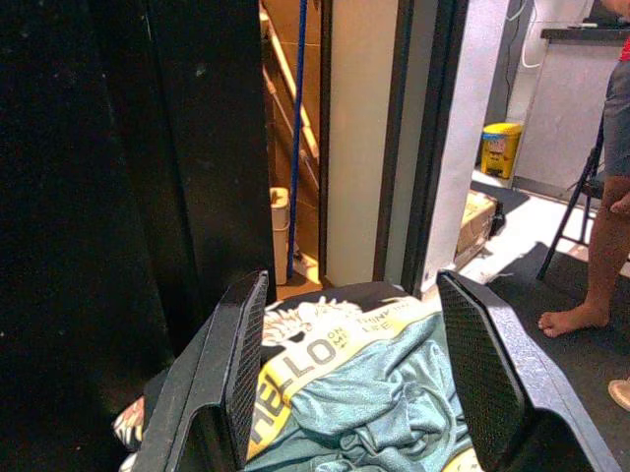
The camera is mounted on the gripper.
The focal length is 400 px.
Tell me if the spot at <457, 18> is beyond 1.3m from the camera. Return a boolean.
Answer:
False
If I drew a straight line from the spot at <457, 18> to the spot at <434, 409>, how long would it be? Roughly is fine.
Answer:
0.88m
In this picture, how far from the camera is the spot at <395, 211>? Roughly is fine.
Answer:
1.04m
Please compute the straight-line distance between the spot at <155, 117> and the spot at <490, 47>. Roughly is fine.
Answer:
0.97m
